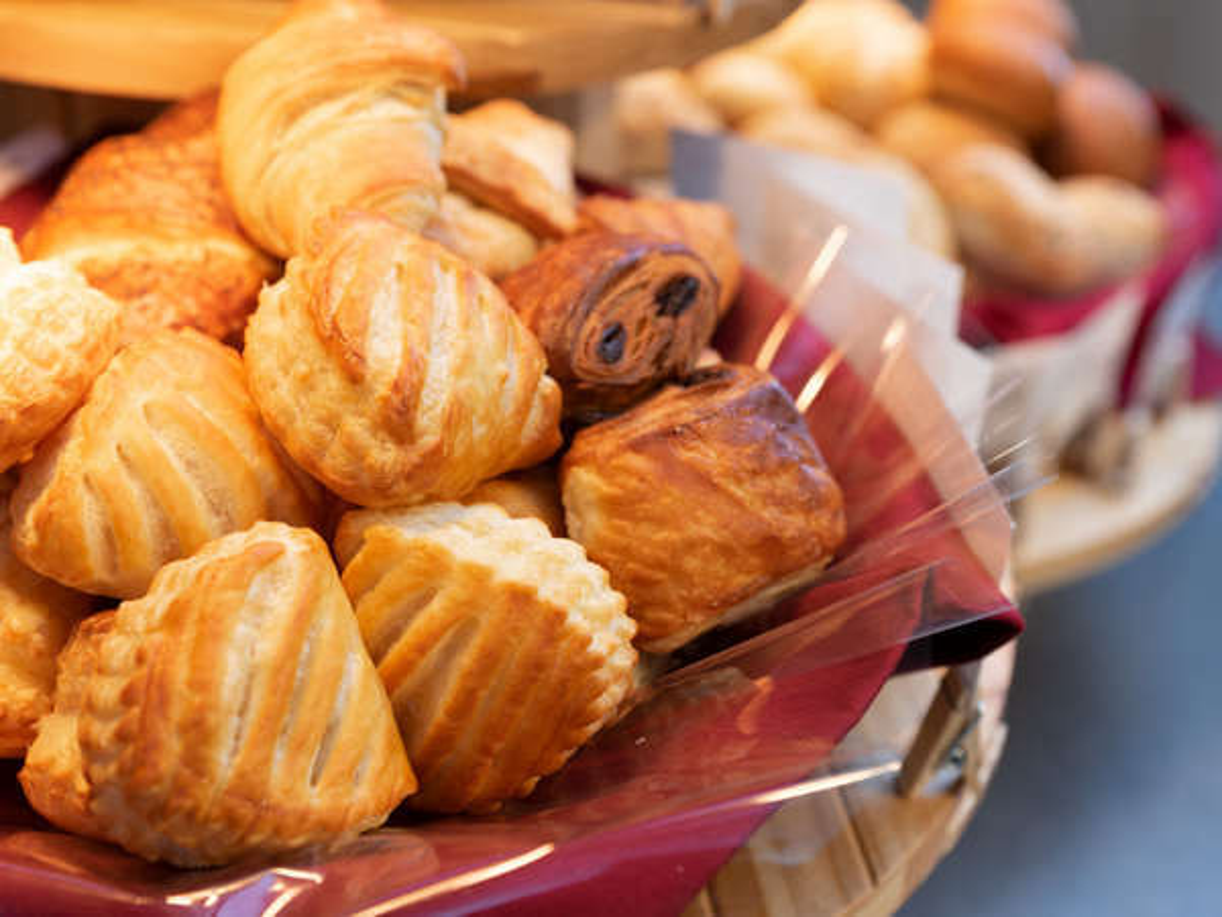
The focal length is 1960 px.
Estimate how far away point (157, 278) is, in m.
0.525
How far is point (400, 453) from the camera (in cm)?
45.4
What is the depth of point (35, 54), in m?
0.575
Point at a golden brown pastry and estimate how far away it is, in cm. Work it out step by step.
Pixel: (225, 714)
Opposite edges: (29, 795), (363, 653)
Apparent size = sqrt((363 - 29)^2 + (795 - 653)^2) = 363 px
Physical size: about 8.0 cm
Depth = focal length * physical size / apparent size = 1960 * 8.0 / 363 = 43.2 cm
